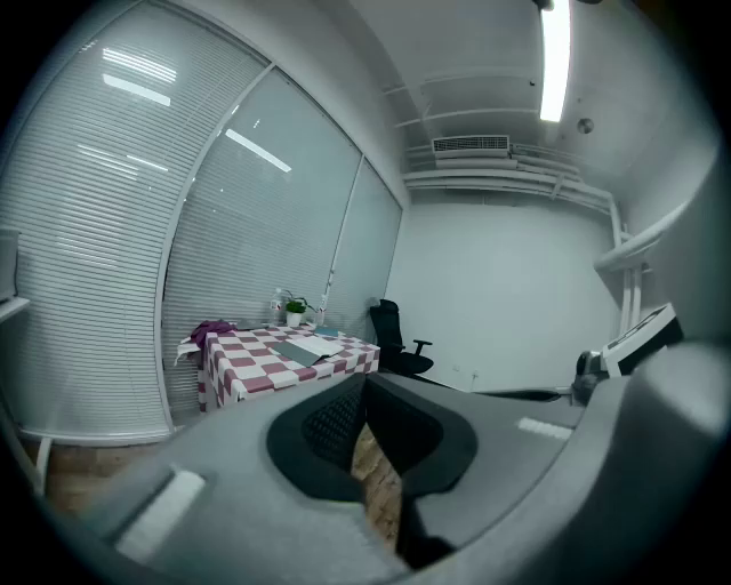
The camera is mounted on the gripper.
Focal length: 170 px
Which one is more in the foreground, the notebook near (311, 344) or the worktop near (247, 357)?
The worktop
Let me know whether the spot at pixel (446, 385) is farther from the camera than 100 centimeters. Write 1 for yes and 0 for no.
1
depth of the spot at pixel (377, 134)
155 centimeters
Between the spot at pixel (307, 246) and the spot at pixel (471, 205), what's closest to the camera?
The spot at pixel (307, 246)
